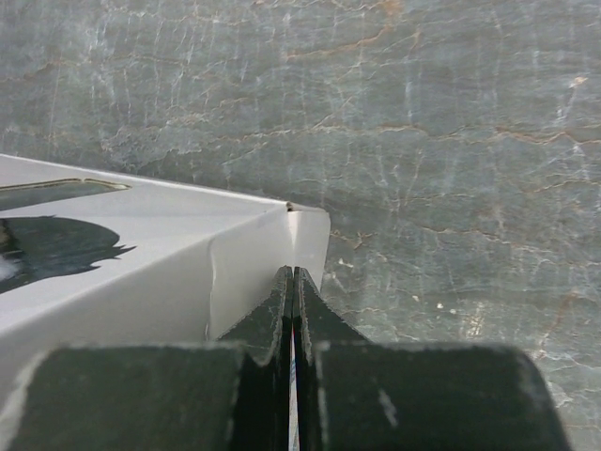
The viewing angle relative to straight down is 21°.
